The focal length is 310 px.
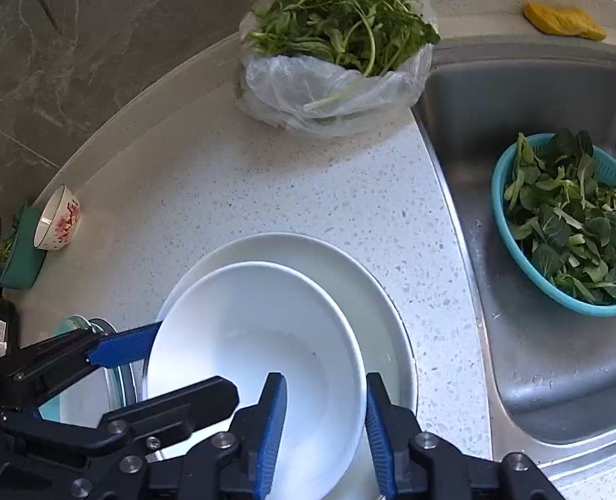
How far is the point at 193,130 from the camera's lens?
36.5 centimetres

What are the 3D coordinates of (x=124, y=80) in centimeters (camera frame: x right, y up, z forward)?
(-26.8, 26.3, 35.3)

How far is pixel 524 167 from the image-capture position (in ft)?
1.073

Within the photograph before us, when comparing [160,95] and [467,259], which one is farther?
[160,95]

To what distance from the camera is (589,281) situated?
0.823 ft

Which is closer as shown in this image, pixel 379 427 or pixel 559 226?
pixel 379 427

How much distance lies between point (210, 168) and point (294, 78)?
0.140m

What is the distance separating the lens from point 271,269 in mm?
128

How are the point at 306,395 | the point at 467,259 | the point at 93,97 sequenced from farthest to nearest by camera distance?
the point at 93,97 > the point at 467,259 > the point at 306,395

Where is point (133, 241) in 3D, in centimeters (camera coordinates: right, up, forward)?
(-20.2, 1.7, 32.4)

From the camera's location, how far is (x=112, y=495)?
46mm

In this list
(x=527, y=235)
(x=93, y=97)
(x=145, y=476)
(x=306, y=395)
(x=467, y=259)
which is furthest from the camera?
(x=93, y=97)

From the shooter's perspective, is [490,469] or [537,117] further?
[537,117]

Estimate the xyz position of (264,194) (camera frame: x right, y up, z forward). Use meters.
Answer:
(-0.037, 0.047, 0.261)

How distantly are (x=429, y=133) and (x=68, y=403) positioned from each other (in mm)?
562

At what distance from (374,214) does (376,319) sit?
0.105 metres

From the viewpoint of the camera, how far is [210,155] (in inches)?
12.65

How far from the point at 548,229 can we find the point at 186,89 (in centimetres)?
50.5

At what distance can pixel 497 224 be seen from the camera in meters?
0.312

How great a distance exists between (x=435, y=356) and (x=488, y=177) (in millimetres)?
368

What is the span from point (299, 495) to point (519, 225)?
0.389 meters

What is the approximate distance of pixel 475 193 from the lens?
41.7cm

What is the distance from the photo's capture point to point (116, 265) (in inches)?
12.82
